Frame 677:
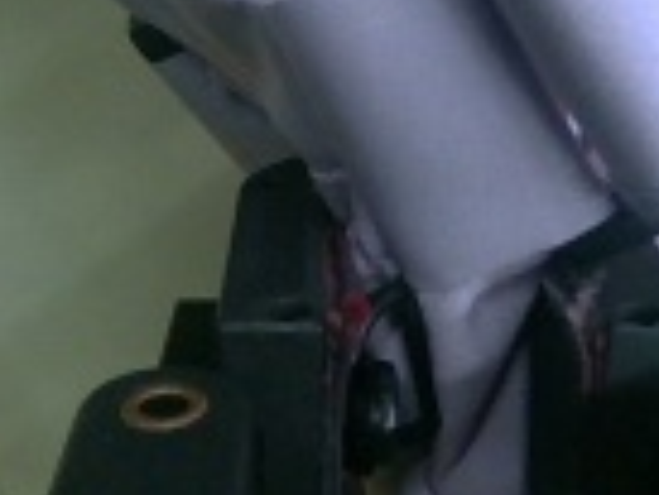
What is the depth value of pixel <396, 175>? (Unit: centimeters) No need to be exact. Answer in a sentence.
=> From where the picture was taken, pixel <396, 175> is about 8 cm away.
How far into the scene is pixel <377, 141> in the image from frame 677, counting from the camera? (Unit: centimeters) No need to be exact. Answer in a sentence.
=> Pixel <377, 141> in the image from frame 677 appears at a camera distance of 8 cm.
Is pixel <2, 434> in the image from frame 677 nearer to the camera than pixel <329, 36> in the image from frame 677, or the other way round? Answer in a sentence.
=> Of pixel <329, 36> in the image from frame 677 and pixel <2, 434> in the image from frame 677, the one in front from the camera's view is pixel <329, 36> in the image from frame 677.
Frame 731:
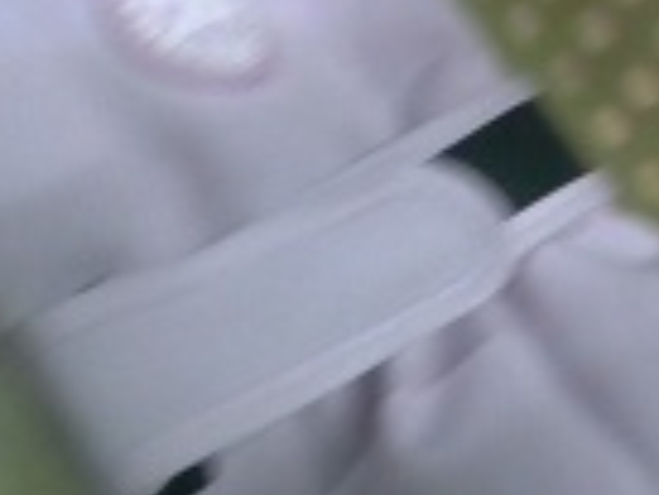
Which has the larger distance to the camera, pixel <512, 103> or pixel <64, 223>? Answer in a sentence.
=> Of pixel <512, 103> and pixel <64, 223>, the one sitting further away is pixel <512, 103>.
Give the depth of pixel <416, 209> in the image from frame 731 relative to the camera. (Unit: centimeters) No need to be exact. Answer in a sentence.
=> The camera is separated from pixel <416, 209> in the image from frame 731 by 15 cm.
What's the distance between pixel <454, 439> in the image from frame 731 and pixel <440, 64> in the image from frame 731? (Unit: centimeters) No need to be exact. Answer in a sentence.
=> The 3D distance between pixel <454, 439> in the image from frame 731 and pixel <440, 64> in the image from frame 731 comes to 6 cm.
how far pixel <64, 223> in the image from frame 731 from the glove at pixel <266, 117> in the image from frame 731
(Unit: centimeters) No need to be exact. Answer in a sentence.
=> The 3D distance between pixel <64, 223> in the image from frame 731 and the glove at pixel <266, 117> in the image from frame 731 comes to 3 cm.
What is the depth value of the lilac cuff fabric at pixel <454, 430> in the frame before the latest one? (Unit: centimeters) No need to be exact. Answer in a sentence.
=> Seen from the camera, the lilac cuff fabric at pixel <454, 430> in the frame before the latest one lies at a depth of 9 cm.
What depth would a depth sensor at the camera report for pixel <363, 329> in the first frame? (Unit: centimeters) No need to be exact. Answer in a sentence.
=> Looking through the camera, pixel <363, 329> in the first frame is about 9 cm away.
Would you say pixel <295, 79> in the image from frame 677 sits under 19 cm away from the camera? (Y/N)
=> Y
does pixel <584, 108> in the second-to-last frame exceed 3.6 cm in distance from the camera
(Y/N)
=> Y
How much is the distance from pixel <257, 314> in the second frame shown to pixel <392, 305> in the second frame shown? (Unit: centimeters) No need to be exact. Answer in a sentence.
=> The straight-line distance between pixel <257, 314> in the second frame shown and pixel <392, 305> in the second frame shown is 2 cm.
